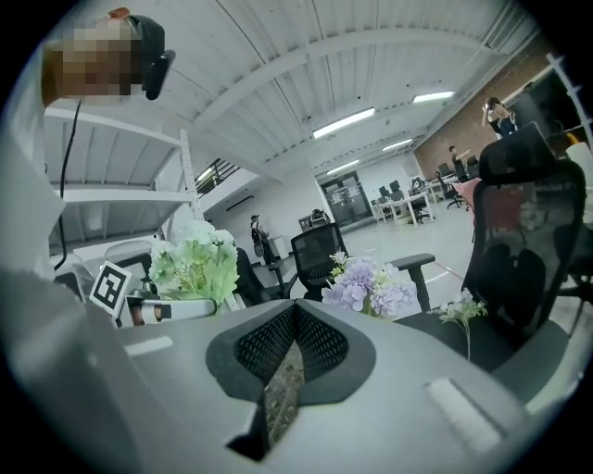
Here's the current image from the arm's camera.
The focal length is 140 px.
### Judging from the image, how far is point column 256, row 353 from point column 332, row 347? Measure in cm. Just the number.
4.3

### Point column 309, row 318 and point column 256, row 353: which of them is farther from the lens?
point column 309, row 318

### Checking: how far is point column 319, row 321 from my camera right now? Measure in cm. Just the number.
7.5

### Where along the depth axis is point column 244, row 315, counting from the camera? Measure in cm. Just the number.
7.4

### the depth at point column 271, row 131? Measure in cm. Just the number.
220.5

